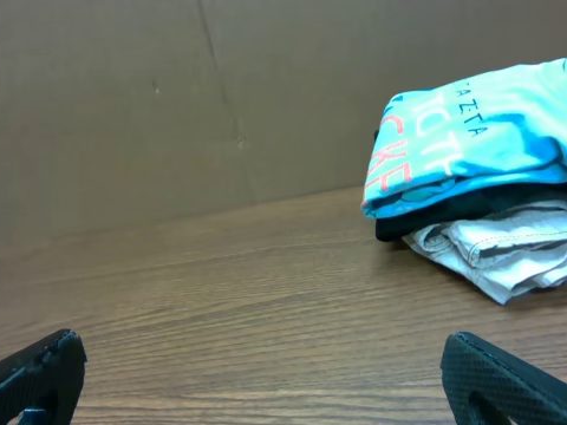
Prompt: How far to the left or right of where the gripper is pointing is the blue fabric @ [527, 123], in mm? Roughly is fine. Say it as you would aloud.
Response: Right: two hundred sixteen millimetres

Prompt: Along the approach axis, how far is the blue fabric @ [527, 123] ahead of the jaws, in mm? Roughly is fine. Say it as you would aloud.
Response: Two hundred forty-three millimetres

